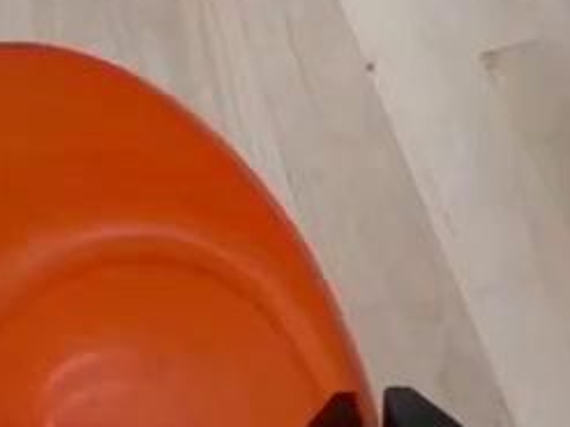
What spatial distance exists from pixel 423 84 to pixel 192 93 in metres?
0.100

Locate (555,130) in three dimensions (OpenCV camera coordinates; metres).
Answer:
(0.108, -0.033, 0.302)

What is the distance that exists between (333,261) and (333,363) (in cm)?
15.5

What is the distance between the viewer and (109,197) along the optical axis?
128 millimetres

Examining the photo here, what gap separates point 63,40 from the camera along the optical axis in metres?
0.362

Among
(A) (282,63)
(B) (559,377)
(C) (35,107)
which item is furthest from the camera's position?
(A) (282,63)

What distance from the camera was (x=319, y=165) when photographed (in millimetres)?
303

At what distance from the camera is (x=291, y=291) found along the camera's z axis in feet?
0.406

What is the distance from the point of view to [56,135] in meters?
0.123

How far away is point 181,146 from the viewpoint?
0.121 meters

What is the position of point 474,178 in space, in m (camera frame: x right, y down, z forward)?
(0.073, -0.013, 0.292)

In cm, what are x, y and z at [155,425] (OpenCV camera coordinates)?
(-2.4, 3.9, 13.3)

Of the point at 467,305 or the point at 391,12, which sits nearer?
the point at 467,305

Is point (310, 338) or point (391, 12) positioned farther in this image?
point (391, 12)

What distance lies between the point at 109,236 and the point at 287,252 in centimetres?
3.3

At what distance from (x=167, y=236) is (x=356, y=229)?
160 millimetres

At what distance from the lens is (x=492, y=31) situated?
33.8 cm

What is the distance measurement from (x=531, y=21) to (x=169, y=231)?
10.28 inches

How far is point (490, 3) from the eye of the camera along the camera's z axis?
1.142 ft

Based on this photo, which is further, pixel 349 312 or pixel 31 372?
pixel 349 312

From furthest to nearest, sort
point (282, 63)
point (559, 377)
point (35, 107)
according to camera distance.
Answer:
1. point (282, 63)
2. point (559, 377)
3. point (35, 107)

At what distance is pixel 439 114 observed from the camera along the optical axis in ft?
1.025
